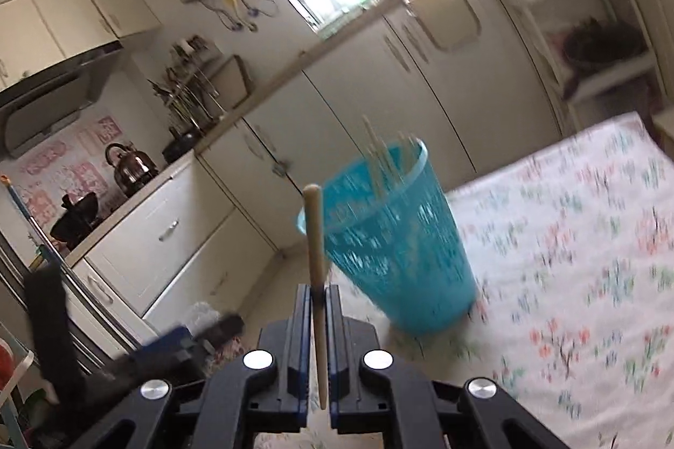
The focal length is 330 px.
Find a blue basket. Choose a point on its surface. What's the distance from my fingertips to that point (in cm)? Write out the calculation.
Where the fingertips would meet: pixel (321, 306), depth ≈ 12.9 cm
Blue basket: pixel (397, 246), depth ≈ 25.3 cm
Ahead = object depth − fingertip depth = 25.3 − 12.9 = 12.4 cm
Right of the fingertips ≈ 6.0 cm
Down from the fingertips ≈ -1.2 cm
Distance = √(ahead² + right² + down²) = √(12.4² + 6.0² + (-1.2)²) = 13.8 cm
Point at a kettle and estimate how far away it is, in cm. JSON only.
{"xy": [134, 168], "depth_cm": 153.1}
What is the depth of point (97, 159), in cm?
163.8
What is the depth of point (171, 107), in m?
1.947
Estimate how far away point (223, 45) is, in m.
1.737
